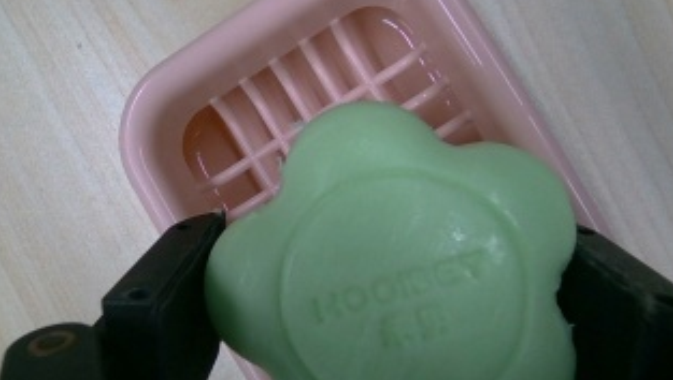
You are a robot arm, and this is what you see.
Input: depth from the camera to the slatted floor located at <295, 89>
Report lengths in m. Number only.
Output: 0.117
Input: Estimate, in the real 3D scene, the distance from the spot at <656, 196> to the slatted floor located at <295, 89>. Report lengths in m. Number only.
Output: 0.103
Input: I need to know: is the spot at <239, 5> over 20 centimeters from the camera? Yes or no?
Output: No.
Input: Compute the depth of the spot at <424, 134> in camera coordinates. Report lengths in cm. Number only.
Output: 7.3
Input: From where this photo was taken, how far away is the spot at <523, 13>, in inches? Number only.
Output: 5.2
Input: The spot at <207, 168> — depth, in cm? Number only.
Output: 11.8
